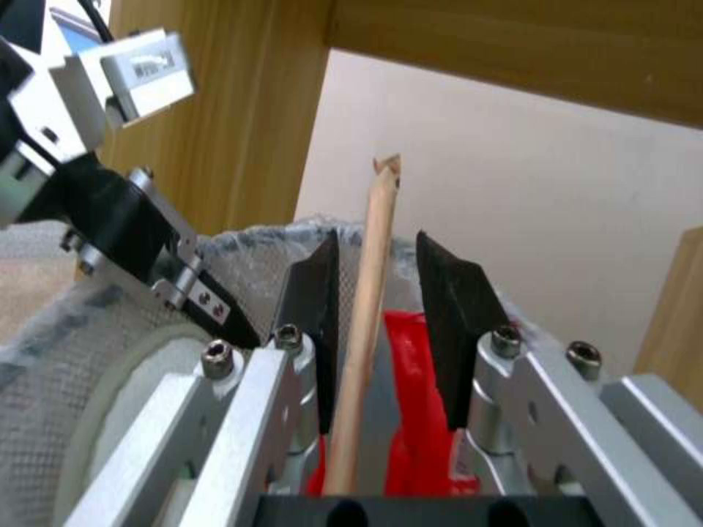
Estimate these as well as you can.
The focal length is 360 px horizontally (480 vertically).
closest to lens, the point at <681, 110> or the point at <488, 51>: the point at <681, 110>
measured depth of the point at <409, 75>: 902 mm
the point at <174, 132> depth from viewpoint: 518 mm
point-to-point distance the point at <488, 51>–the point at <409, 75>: 365 mm
